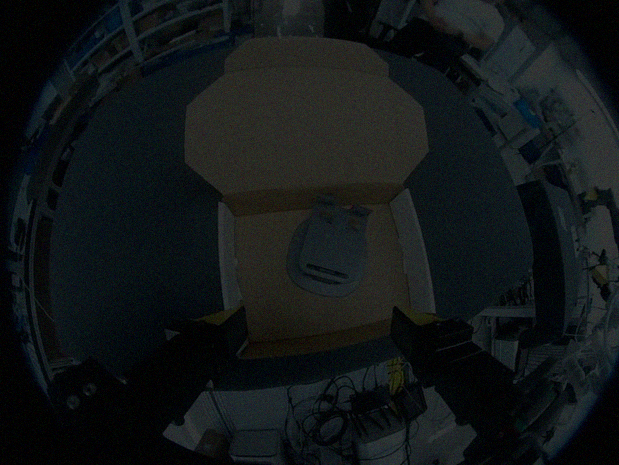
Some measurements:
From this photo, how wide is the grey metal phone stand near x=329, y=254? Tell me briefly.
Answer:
Just about 8 centimeters.
